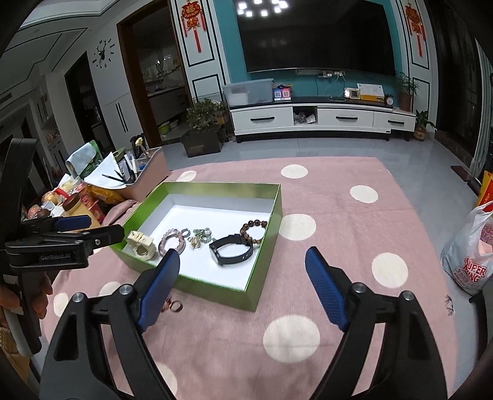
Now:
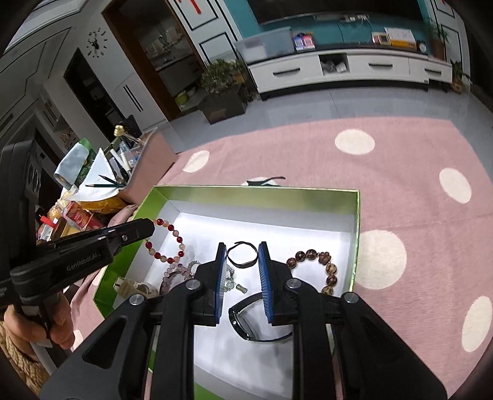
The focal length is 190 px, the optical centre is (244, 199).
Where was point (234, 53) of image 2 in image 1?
[221, 95]
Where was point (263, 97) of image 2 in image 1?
[238, 139]
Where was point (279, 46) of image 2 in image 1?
[260, 95]
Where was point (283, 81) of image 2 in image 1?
[258, 127]
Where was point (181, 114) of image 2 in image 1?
[162, 143]
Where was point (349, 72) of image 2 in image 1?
[317, 123]
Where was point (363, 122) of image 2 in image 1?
[303, 159]
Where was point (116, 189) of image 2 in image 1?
[124, 184]
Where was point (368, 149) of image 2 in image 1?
[302, 175]
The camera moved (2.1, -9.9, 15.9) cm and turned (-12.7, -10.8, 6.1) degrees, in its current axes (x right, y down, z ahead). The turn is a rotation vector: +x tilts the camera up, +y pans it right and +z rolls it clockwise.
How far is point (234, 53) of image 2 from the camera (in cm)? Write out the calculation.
In image 1: (221, 95)
Lens distortion: too large to triangulate
Depth ≈ 146.7 cm
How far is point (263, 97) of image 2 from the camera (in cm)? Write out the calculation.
In image 1: (238, 139)
Lens distortion: too large to triangulate
Depth ≈ 156.7 cm
